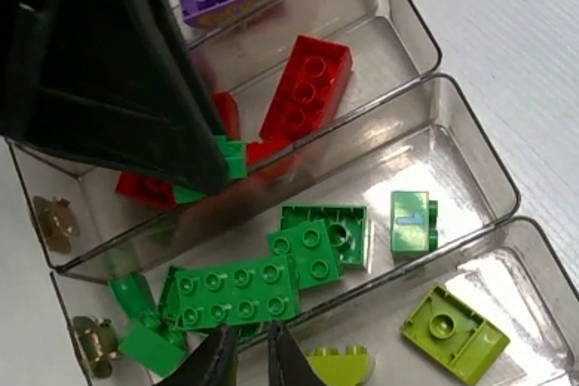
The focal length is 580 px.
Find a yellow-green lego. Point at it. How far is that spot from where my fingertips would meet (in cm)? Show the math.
Where the fingertips would meet: pixel (251, 339), depth ≈ 14.9 cm
Yellow-green lego: pixel (452, 333), depth ≈ 29.4 cm
Ahead = object depth - fingertip depth = 29.4 - 14.9 = 14.5 cm
Right of the fingertips ≈ 9.5 cm
Down from the fingertips ≈ 1.3 cm
Total distance = √(ahead² + right² + down²) = √(14.5² + 9.5² + 1.3²) = 17.4 cm
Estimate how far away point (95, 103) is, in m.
0.210
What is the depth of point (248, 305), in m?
0.291
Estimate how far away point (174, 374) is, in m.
0.108
